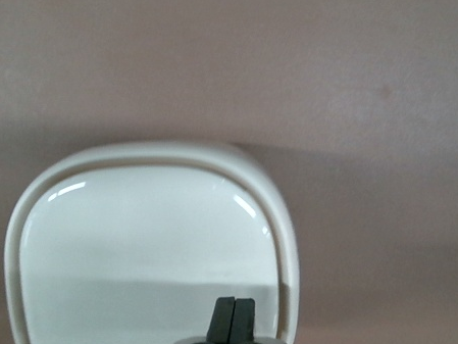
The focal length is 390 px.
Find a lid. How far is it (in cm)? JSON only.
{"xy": [129, 237], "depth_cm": 17.3}
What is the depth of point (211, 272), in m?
0.176
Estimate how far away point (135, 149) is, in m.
0.176
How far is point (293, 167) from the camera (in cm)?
30.1
